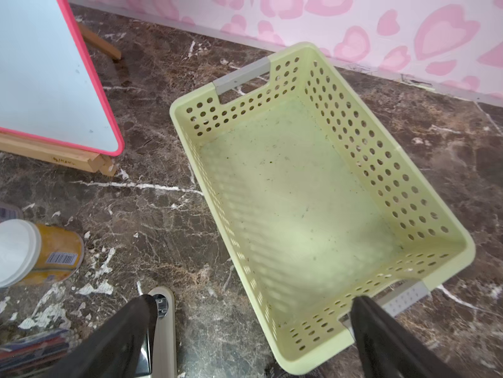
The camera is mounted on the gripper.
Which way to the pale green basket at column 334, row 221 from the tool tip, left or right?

right

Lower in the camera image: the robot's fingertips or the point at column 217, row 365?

the point at column 217, row 365

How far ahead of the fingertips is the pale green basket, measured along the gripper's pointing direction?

18.1cm

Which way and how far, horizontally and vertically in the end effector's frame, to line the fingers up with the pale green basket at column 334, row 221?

right by 11.8cm, down by 7.9cm

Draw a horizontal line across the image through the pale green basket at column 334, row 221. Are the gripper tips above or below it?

below

